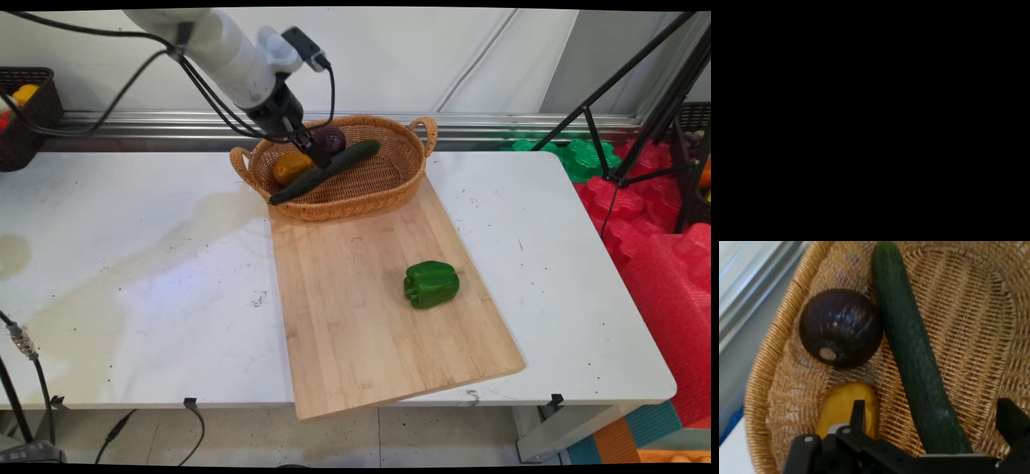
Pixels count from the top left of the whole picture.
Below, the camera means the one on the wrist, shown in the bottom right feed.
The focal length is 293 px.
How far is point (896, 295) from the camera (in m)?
0.286
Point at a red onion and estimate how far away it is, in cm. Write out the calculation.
Position in the image: (841, 328)
Opposite edges: (803, 309), (878, 346)
Size in pixels = √((878 − 803)² + (346 − 309)²) = 84 px
Physical size ≈ 8.1 cm
Distance from the camera = focal length × physical size ÷ size in pixels = 293 × 8.1 ÷ 84 = 28.3 cm
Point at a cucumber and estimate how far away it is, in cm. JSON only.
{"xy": [913, 352], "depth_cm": 26.3}
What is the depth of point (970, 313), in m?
0.320
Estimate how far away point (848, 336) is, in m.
0.268
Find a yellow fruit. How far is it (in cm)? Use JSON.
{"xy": [846, 408], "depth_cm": 26.3}
